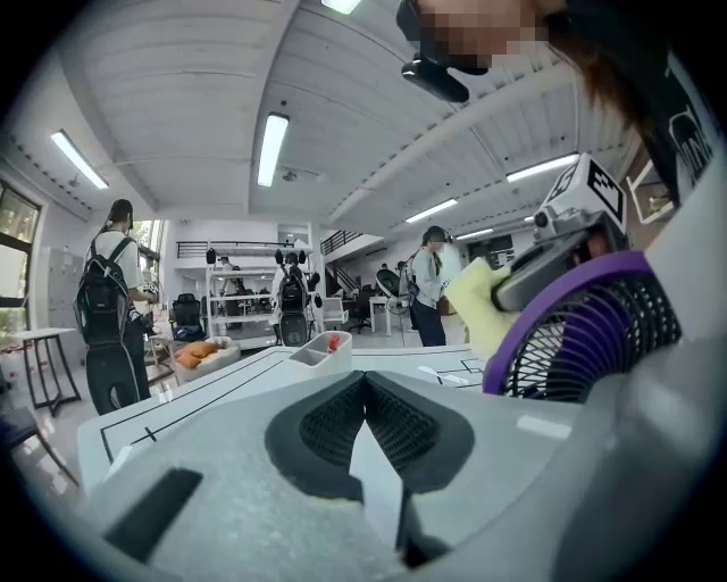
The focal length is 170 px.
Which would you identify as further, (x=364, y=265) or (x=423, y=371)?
(x=364, y=265)

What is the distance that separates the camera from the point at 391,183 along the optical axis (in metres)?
2.87

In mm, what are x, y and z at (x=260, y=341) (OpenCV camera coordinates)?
(-1913, 1033, 2812)

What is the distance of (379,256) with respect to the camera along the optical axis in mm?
5300

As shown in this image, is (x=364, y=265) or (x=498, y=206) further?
(x=364, y=265)

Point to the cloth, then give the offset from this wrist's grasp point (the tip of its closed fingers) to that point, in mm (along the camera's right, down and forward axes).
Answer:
[477,306], offset (86, -36, 16)

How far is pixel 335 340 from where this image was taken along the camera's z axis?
0.31 meters

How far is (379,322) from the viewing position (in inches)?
171.97

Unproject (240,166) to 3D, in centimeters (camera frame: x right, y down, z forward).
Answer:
(-173.9, -168.1, 180.2)

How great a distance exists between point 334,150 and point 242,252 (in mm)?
2309

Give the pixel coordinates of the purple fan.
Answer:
[592,342]

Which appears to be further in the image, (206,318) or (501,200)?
(501,200)

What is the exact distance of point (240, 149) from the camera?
4.997 feet

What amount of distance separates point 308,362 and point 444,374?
29.1 centimetres

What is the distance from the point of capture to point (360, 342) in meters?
3.12

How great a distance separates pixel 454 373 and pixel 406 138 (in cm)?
264.2

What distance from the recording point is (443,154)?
6.799 feet

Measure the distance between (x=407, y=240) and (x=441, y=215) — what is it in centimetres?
120.5

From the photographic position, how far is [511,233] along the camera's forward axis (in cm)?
418.8
